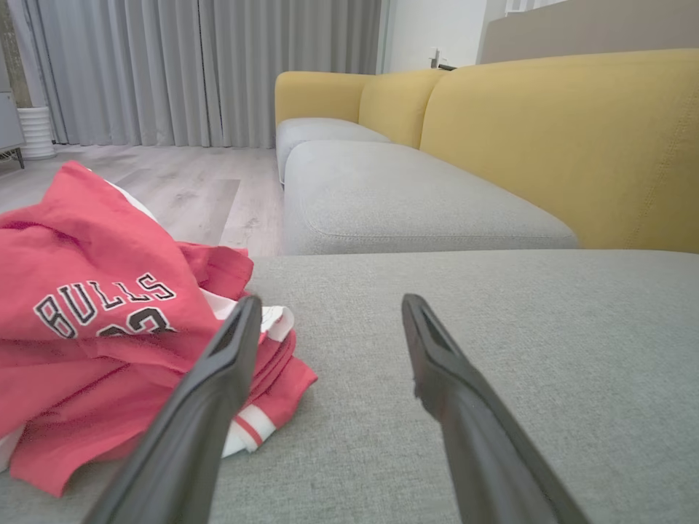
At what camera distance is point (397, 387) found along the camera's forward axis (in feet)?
0.745

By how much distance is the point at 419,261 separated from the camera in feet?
1.392

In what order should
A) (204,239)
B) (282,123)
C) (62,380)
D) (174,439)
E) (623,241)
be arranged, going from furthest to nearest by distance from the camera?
(282,123), (204,239), (623,241), (62,380), (174,439)

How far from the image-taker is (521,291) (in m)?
0.356

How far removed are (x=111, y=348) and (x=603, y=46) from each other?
4.776 feet

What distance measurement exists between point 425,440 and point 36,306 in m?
0.207

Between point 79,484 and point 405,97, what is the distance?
1898 mm

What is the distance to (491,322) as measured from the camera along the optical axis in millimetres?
298

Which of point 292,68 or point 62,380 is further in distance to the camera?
point 292,68

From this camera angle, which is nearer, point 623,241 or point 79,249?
point 79,249

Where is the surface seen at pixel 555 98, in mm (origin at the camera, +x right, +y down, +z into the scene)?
(490, -388, 875)

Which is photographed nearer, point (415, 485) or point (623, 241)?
point (415, 485)

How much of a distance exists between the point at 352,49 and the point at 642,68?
3089 millimetres

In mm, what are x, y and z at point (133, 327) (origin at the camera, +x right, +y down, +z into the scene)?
(-104, 31, 164)

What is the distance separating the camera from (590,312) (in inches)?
12.86

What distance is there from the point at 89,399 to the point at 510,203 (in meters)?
0.816

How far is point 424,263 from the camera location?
1.377 feet

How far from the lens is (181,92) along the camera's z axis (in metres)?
3.127

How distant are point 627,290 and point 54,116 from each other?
4066mm

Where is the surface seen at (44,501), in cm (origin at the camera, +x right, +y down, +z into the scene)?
(-14.2, 11.2, 14.8)

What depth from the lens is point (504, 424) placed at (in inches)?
2.55

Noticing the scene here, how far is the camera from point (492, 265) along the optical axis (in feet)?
1.376

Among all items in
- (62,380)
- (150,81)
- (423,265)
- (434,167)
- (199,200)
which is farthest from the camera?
(150,81)
